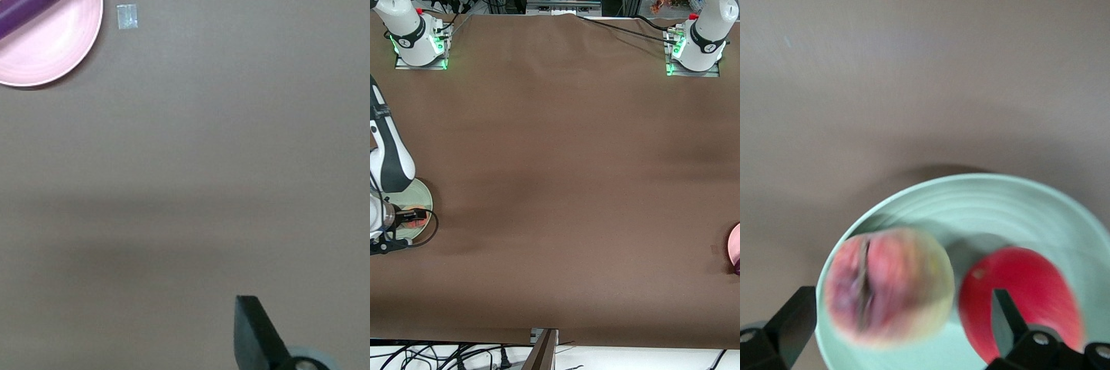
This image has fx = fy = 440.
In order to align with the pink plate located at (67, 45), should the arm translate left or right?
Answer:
left
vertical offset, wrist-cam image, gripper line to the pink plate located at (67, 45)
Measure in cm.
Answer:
up: 14.8
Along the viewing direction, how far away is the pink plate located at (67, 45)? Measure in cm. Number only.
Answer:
54.5
